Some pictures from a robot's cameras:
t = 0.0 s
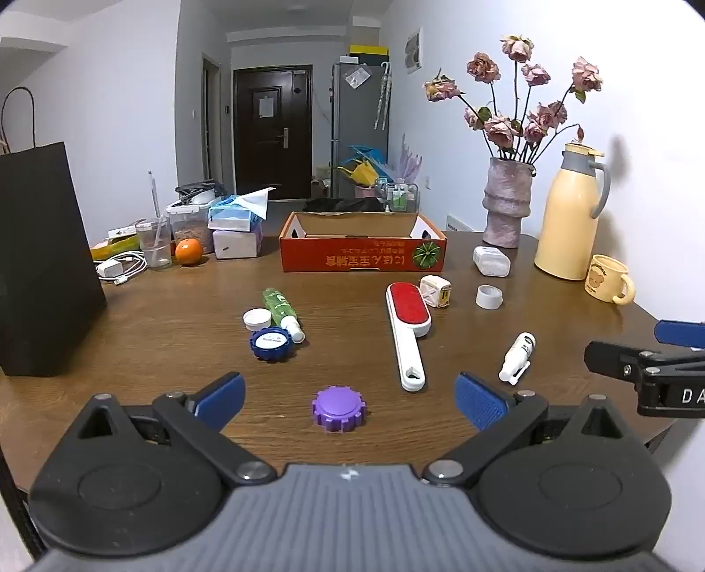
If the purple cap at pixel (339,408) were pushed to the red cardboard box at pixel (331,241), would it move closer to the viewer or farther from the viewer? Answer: Farther.
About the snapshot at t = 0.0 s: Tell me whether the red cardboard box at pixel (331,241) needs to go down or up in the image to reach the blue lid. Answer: Down.
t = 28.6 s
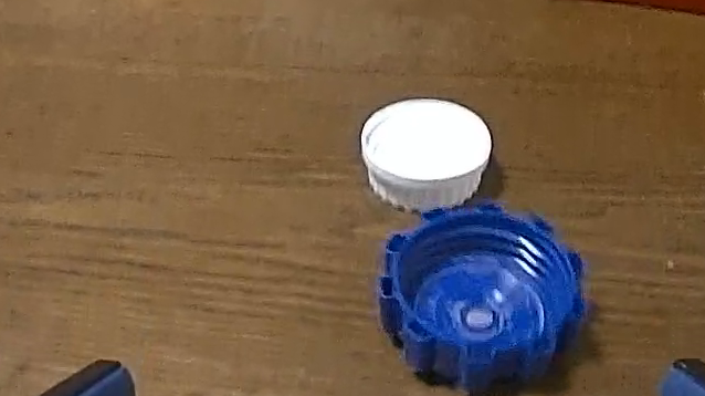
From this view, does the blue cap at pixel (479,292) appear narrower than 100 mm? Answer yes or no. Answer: Yes.
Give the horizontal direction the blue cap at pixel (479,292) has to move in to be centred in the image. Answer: Left.
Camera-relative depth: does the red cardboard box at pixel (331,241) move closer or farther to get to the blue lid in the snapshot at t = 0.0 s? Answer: Closer.
